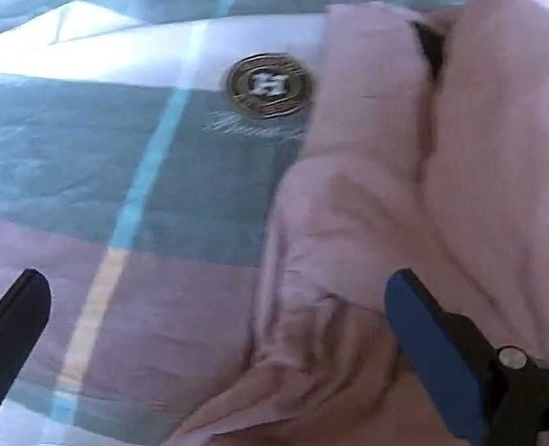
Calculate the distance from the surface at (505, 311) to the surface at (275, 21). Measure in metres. Estimated: 0.316 meters.
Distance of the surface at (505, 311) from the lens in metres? 0.168 meters from the camera.
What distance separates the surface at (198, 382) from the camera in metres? 0.220 meters, roughly.
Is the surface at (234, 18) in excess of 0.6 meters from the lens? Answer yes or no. No
